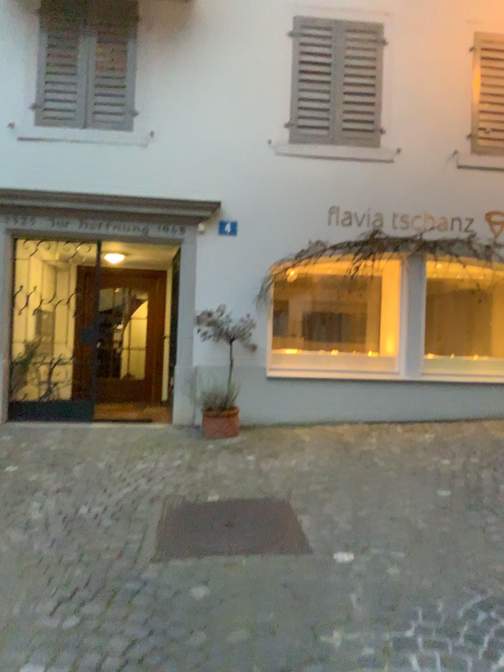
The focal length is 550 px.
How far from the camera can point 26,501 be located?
3777 mm

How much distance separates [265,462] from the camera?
4.72 meters

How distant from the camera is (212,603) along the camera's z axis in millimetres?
2461

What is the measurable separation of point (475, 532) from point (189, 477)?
6.86 ft

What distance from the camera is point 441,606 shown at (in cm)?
244

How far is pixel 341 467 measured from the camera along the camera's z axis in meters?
4.55

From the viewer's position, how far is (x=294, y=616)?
7.74 ft

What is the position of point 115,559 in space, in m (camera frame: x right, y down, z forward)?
(-0.71, 1.21, 2.92)

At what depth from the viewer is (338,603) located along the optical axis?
2.46 m

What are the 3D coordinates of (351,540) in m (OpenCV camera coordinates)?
(0.57, 1.20, 3.13)

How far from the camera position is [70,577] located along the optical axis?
108 inches

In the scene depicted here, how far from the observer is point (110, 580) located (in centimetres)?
269

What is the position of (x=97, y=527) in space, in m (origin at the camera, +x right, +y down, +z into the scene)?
(-0.93, 1.20, 3.34)

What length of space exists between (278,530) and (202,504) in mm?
662
